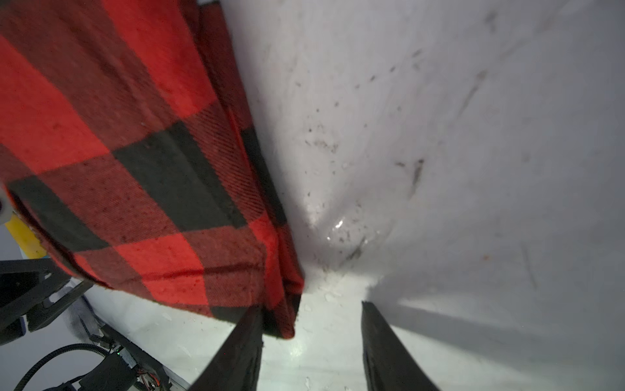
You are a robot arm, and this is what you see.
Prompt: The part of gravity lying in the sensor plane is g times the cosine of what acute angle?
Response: ~54°

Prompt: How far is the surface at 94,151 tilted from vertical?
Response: ~74°

